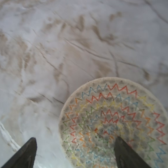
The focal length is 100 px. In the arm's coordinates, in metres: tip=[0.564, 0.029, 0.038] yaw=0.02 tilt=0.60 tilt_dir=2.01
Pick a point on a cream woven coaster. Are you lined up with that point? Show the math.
Cream woven coaster: pixel (116, 121)
Going straight down, the gripper lands at: (77, 137)
Error right in the image ≈ 0.040 m
Error up in the image ≈ 0.018 m
Image right, in the arm's axes = (cos(yaw), sin(yaw)) = (cos(0.02), sin(0.02)) = (1.000, 0.020)
Image up, in the arm's axes = (-sin(yaw), cos(yaw)) = (-0.020, 1.000)
Move = error right × image right + error up × image up = 0.040 × (1.000, 0.020) + 0.018 × (-0.020, 1.000) = (0.040, 0.019) m
New position = tip + move = (0.564, 0.029) + (0.040, 0.019) = (0.604, 0.048) m
Distance to move = √(0.040² + 0.019²) = 0.044 m
Lined up (within 0.02 m)? 0.044 ≥ 0.02, so no
